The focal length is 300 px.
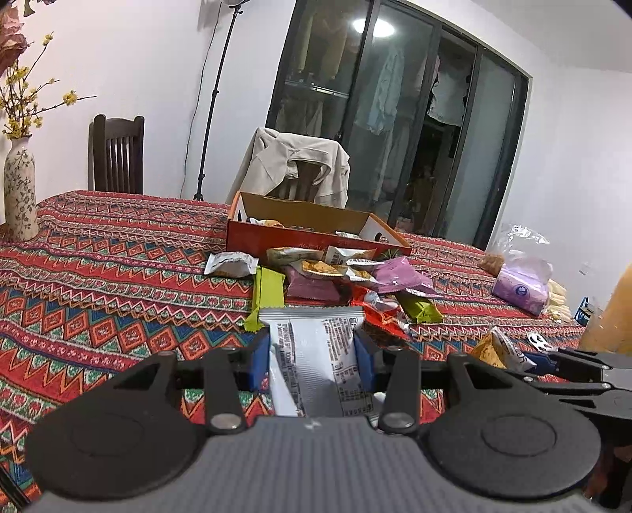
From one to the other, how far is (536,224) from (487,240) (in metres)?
0.577

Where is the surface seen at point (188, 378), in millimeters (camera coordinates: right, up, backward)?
(-43, -40, -90)

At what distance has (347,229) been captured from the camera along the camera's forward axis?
27.93 inches

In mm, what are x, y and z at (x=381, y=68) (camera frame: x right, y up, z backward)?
(533, 1535, -1910)

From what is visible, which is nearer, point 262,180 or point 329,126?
point 262,180

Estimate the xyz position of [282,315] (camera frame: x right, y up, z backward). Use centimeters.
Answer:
(-1.6, -2.7, -15.0)

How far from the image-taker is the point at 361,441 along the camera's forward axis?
0.053m

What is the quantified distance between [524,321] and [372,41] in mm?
2235

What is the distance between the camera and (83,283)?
0.300 m

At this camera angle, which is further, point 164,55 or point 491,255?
point 164,55

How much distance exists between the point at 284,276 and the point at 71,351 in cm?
29.9

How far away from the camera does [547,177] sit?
2.177 m

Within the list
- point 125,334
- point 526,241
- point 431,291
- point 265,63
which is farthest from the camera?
point 265,63

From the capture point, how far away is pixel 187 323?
30.0 centimetres

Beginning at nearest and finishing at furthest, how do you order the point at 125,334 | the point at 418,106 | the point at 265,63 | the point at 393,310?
the point at 125,334, the point at 393,310, the point at 265,63, the point at 418,106

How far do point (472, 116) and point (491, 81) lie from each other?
18.08 inches

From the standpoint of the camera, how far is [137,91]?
0.867 meters

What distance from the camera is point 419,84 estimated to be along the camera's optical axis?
2003mm

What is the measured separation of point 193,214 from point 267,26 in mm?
1688

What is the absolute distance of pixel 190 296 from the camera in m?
0.348

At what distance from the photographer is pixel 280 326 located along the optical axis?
14.6 cm

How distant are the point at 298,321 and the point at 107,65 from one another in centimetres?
102.2
